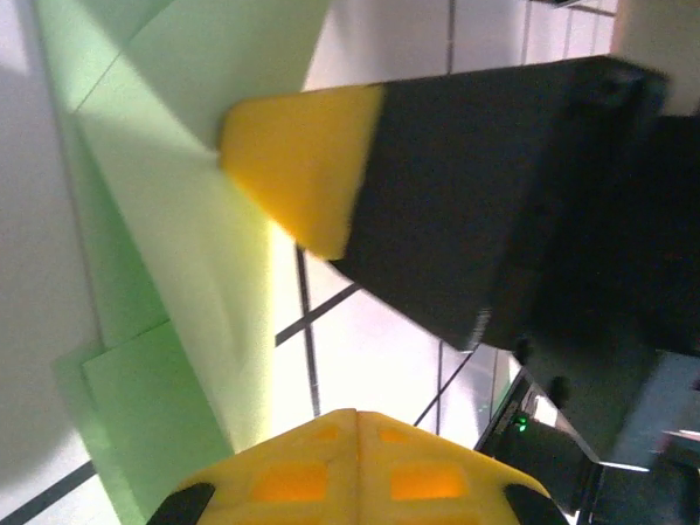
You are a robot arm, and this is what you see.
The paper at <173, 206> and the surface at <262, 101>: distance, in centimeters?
2.9 cm.
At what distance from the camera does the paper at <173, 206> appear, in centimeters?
9.8 cm.
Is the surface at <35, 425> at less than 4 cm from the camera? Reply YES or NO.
NO.
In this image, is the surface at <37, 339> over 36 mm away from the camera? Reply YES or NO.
YES.
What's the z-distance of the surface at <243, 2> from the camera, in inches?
4.0 in.
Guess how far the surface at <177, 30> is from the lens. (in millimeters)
91 mm.
